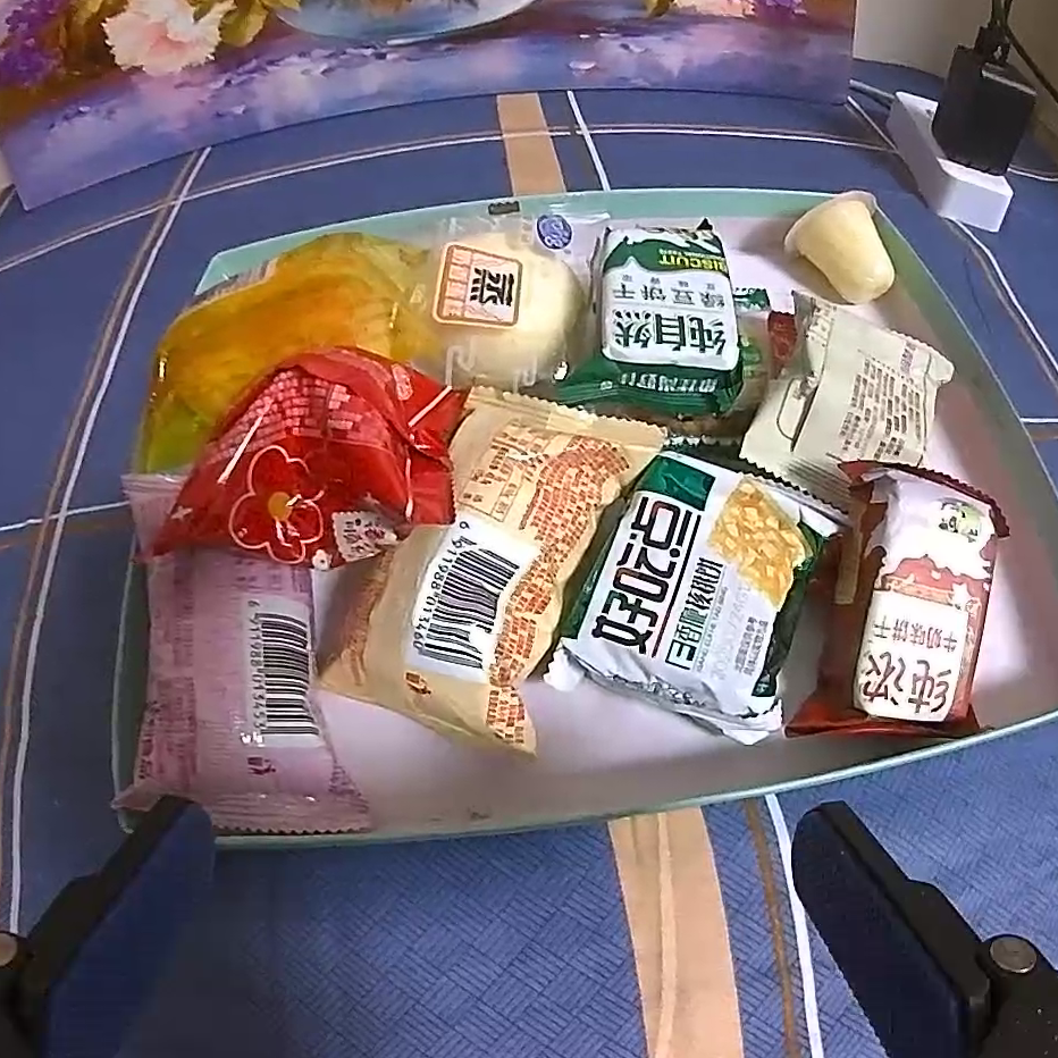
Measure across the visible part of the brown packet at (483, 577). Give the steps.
Real size ≈ 9.1 cm
Edges: (423, 723), (556, 404)
Size in pixels = √((556 − 423)² + (723 − 404)²) = 346 px
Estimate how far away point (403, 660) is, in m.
0.167
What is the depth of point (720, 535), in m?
0.171
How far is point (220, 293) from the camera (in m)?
0.193
